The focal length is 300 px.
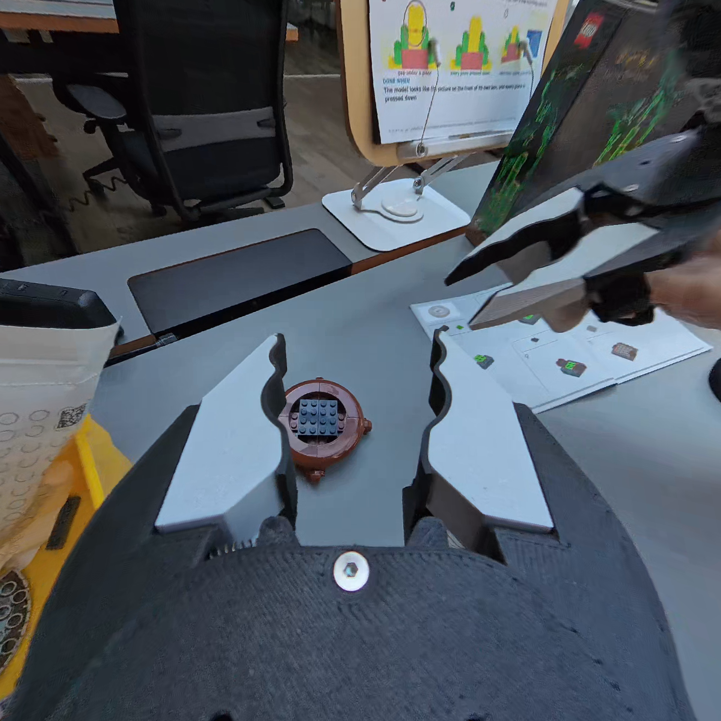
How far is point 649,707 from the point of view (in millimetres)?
40

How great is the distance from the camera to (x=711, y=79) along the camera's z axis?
0.474ft

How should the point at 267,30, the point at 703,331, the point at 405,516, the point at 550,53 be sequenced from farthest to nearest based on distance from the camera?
the point at 267,30 → the point at 703,331 → the point at 550,53 → the point at 405,516

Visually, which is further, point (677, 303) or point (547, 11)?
point (547, 11)

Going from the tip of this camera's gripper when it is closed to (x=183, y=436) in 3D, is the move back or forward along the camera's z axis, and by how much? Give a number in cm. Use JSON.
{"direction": "back", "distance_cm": 7.2}

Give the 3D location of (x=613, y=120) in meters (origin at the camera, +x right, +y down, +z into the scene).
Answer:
(0.284, -0.270, 0.340)

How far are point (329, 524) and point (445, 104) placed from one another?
436 millimetres

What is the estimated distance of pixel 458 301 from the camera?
40.3 centimetres

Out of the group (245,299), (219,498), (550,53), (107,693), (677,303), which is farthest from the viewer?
(550,53)

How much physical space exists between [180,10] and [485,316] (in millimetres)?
1071

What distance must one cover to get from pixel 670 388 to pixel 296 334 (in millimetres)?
449

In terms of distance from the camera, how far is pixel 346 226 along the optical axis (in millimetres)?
464

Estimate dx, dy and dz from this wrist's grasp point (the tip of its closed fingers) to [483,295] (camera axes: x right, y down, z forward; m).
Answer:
(0.169, -0.075, 0.264)

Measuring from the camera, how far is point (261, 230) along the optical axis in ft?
1.427

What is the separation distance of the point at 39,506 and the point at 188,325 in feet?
0.658

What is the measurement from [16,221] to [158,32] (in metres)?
1.357

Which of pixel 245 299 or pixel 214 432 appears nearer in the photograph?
pixel 214 432

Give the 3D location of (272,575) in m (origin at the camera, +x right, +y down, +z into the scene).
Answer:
(-0.015, 0.035, 0.050)

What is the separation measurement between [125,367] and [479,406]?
0.320 metres

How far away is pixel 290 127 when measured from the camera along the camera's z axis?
2.520m

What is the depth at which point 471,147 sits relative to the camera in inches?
14.18

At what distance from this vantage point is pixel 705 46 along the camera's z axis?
0.134m

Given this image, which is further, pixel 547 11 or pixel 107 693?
pixel 547 11

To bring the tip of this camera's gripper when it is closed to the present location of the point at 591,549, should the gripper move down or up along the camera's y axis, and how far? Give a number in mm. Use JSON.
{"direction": "down", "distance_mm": 49}

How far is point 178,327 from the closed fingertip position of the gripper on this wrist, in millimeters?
257

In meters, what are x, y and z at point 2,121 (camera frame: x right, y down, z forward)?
(-1.870, -1.247, 1.578)

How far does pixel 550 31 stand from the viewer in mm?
376
